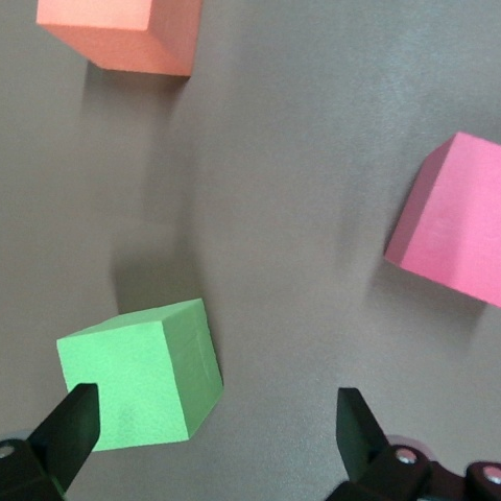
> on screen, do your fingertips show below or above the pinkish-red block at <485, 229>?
below
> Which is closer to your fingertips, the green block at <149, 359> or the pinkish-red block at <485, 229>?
green block
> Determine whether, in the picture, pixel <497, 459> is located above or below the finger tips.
below
